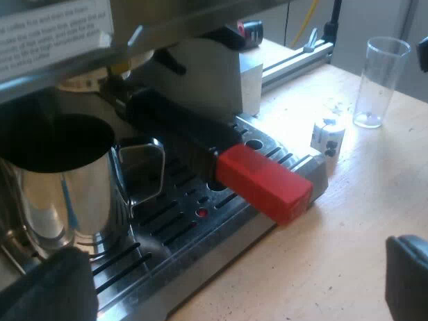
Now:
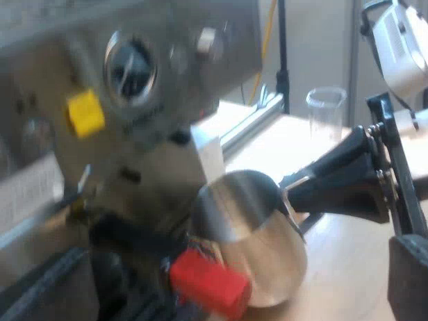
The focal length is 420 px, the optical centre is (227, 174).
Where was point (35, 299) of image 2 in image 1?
on the gripper
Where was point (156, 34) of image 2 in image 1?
out of view
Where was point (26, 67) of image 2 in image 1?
out of view
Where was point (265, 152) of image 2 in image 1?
[304, 97]
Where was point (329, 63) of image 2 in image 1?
[381, 26]
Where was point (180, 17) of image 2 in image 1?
out of view
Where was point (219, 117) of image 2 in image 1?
[261, 52]
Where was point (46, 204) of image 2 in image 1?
[89, 54]
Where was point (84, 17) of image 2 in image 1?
out of view
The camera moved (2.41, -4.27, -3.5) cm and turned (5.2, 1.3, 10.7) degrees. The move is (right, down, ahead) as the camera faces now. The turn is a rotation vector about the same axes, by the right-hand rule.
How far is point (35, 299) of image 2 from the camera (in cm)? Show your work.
Match in image 1: it moves with the camera, so can't triangulate
Depth: about 9.1 cm
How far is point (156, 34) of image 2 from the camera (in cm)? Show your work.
Match in image 1: out of view, so can't triangulate
Depth: about 27.7 cm
